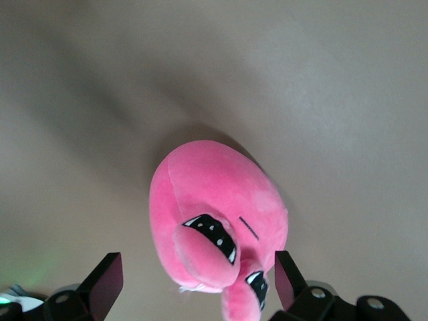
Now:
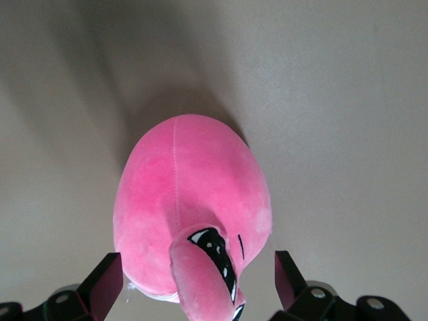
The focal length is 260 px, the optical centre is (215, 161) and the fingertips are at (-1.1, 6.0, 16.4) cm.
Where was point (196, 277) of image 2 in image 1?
[188, 246]
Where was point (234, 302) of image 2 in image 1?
[233, 263]
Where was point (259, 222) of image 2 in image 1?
[259, 202]
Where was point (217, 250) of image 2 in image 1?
[210, 228]
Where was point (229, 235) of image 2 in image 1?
[230, 219]
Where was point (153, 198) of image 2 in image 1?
[165, 211]
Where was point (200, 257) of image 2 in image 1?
[189, 233]
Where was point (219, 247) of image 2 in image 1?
[213, 226]
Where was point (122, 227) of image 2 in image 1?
[157, 242]
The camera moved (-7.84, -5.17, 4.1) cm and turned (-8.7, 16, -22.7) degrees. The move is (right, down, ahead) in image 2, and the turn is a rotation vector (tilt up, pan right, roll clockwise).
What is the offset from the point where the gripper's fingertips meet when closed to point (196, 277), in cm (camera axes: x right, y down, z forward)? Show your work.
Match in image 1: (188, 246)
Lens distortion: small
Corrected for the turn = (188, 246) rotated by (8.7, -16, 22.7) degrees = (89, 178)
Parallax in x = 89 - 196 = -107 px
Pixels from centre = 89 - 215 = -126 px
Depth = (focal length · move right - pixels from centre · move ahead) / parallax = (260 · (-7.84) - (-126) · 4.1) / (-107) = (-2038.4 - (-516.6)) / (-107) = -1521.8 / (-107) = 14.2 cm
Right of the camera = (x - centre x) · depth / focal length = (196 - 215) · 14.2 / 260 = -1.0 cm
Down from the camera = (y - centre y) · depth / focal length = (277 - 161) · 14.2 / 260 = 6.3 cm
Offset = (right, down, depth) - fingertips = (-1.0, 6.3, 14.2) - (-1.1, 6.0, 16.4) = (0.1, 0.3, -2.2) cm
Is that point where the fingertips would close? yes
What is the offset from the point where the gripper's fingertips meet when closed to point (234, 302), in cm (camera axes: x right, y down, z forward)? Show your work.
Match in image 1: (233, 263)
Lens distortion: small
Corrected for the turn = (233, 263) rotated by (8.7, -16, 22.7) degrees = (129, 208)
Parallax in x = 129 - 234 = -105 px
Pixels from centre = 129 - 215 = -86 px
Depth = (focal length · move right - pixels from centre · move ahead) / parallax = (260 · (-7.84) - (-86) · 4.1) / (-105) = (-2038.4 - (-352.6)) / (-105) = -1685.8 / (-105) = 16.1 cm
Right of the camera = (x - centre x) · depth / focal length = (234 - 215) · 16.1 / 260 = 1.2 cm
Down from the camera = (y - centre y) · depth / focal length = (302 - 161) · 16.1 / 260 = 8.7 cm
Offset = (right, down, depth) - fingertips = (1.2, 8.7, 16.1) - (-1.1, 6.0, 16.4) = (2.3, 2.7, -0.3) cm
Is that point where the fingertips would close? no
